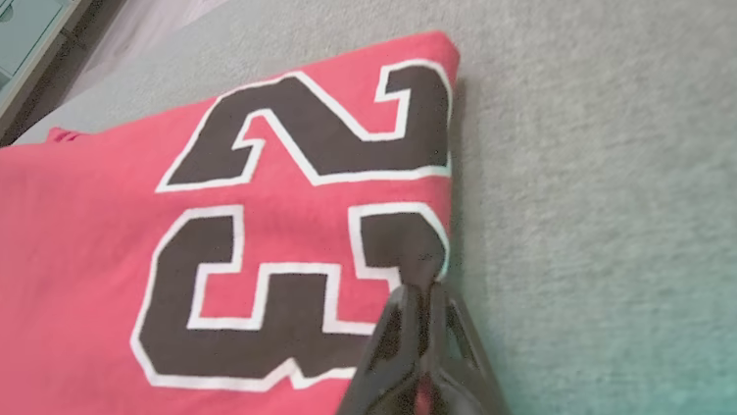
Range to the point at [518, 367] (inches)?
3.6 inches
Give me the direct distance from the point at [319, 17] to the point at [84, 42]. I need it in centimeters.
260.0 centimeters
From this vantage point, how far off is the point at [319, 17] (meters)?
0.223 meters
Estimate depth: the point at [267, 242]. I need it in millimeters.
115 millimeters
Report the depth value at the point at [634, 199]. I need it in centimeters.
9.5 centimeters
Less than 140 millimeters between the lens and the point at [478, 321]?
yes
